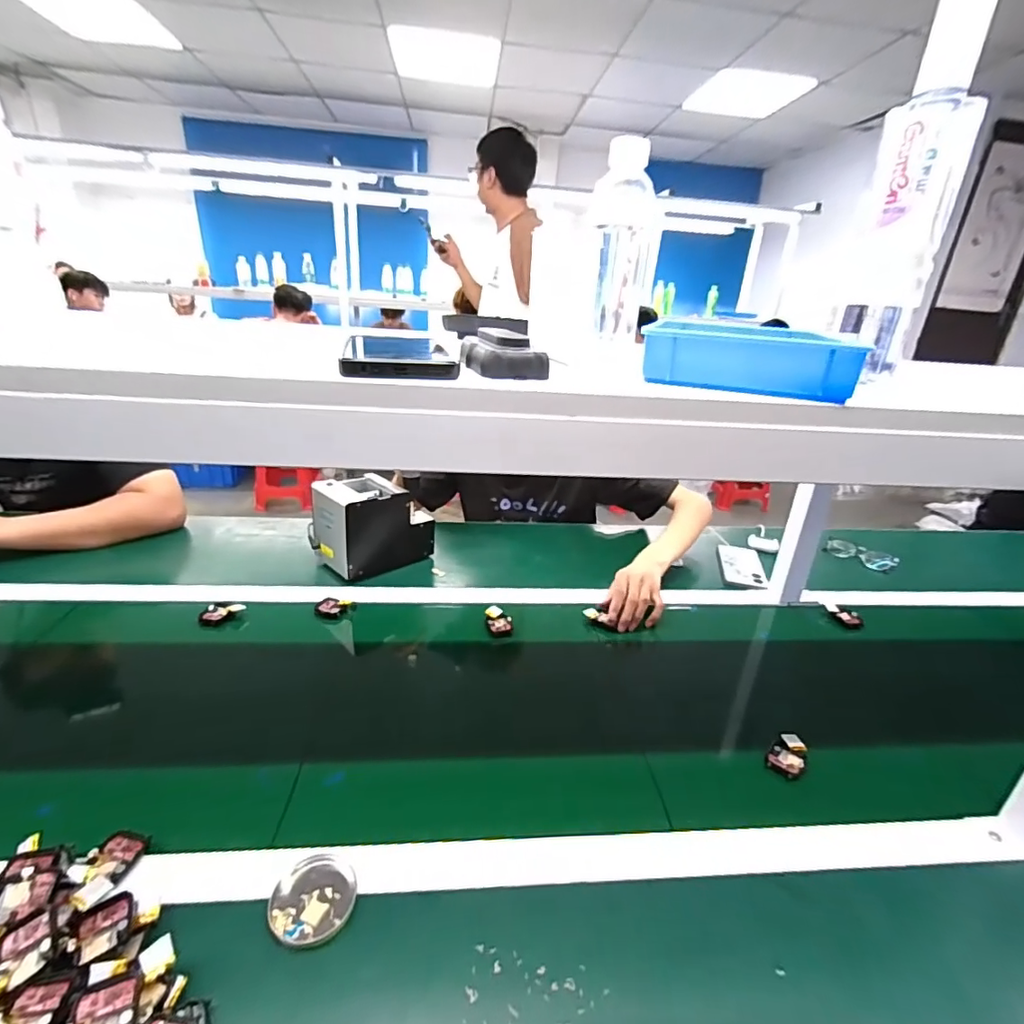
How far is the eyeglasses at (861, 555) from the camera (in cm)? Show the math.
Opposite edges: (824, 543), (897, 567)
Real span ≈ 17.3 cm
Span in pixels = √((897 − 824)² + (567 − 543)²) = 77 px
Focal length ≈ 510 px
Distance from the camera = focal length × real span ÷ span in pixels = 510 × 17.3 ÷ 77 = 114.6 cm
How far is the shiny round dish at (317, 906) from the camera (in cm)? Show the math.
Opposite edges: (313, 854), (312, 947)
Real span ≈ 7.5 cm
Span in pixels = √((313 − 312)² + (947 − 854)²) = 93 px
Distance from the camera = focal length × real span ÷ span in pixels = 510 × 7.5 ÷ 93 = 41.1 cm
